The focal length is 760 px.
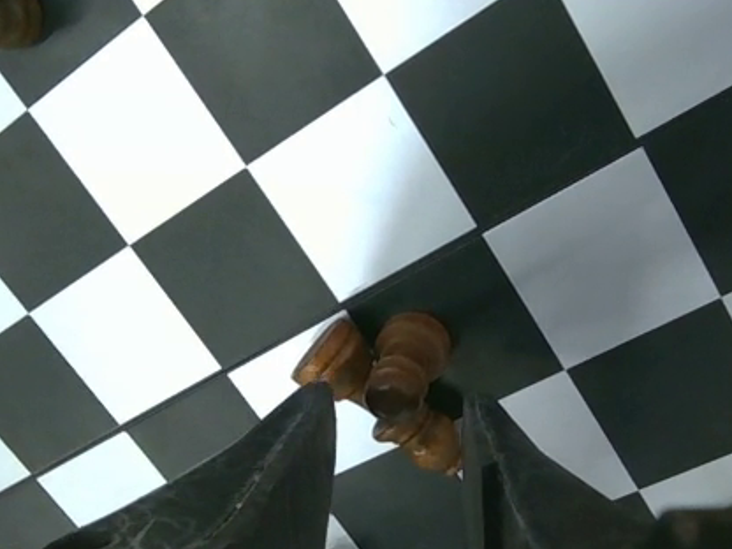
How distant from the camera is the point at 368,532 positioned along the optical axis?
190 mm

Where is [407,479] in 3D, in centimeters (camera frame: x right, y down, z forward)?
(1.0, 5.0, 18.2)

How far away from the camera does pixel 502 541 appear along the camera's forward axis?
72mm

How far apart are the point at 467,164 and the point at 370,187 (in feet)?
0.068

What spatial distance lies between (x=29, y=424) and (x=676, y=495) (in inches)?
6.48

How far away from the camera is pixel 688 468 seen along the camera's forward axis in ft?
0.535

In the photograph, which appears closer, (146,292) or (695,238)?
(695,238)

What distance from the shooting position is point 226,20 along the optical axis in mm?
153

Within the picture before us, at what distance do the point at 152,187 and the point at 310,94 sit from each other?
4.2 cm

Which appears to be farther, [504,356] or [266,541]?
[504,356]

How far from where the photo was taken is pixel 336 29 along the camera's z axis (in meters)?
0.149

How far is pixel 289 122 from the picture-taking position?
15.7 cm

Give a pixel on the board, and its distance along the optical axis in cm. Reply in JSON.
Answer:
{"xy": [673, 245], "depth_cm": 14.7}

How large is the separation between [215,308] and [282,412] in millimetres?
55

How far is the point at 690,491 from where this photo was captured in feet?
0.541

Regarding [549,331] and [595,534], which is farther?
[549,331]

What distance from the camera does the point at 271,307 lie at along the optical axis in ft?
0.569

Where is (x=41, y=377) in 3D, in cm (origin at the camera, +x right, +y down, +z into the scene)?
(-8.2, 2.6, 19.7)
